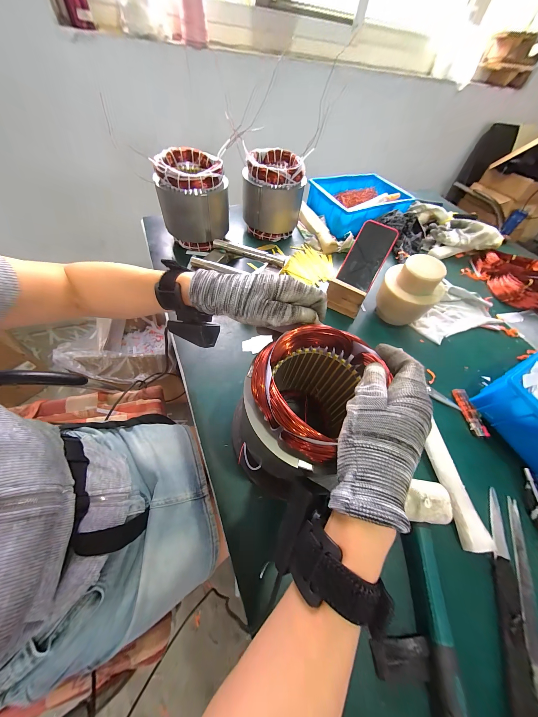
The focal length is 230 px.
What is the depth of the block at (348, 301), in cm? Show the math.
Edges: (326, 290), (361, 306)
True size ≈ 8.1 cm
Apparent size = √((361 − 326)² + (306 − 290)²) = 38 px
Distance from the camera = focal length × true size ÷ apparent size = 230 × 8.1 ÷ 38 = 49.0 cm
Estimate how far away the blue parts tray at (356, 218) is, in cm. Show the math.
Edges: (311, 208), (414, 197)
True size ≈ 33.0 cm
Apparent size = √((414 − 311)² + (208 − 197)²) = 104 px
Distance from the camera = focal length × true size ÷ apparent size = 230 × 33.0 ÷ 104 = 73.0 cm
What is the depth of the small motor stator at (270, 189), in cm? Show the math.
Edges: (274, 148), (274, 242)
True size ≈ 25.0 cm
Apparent size = 242 − 148 = 94 px
Distance from the camera = focal length × true size ÷ apparent size = 230 × 25.0 ÷ 94 = 61.2 cm
